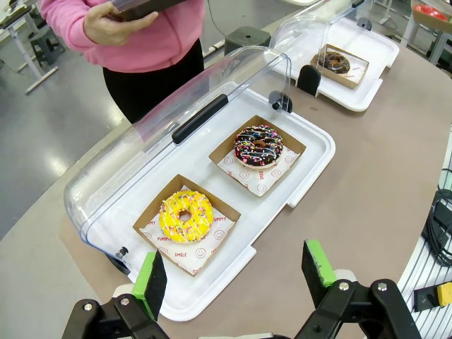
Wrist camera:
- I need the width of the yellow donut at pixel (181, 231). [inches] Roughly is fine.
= 4
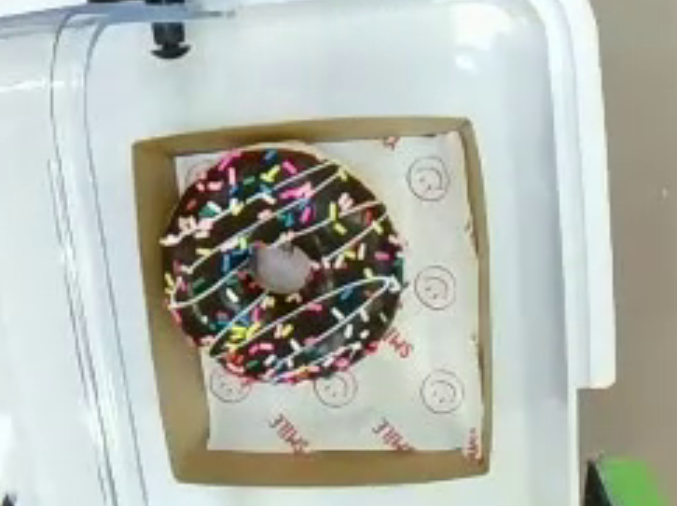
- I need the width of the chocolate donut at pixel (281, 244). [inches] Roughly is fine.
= 4
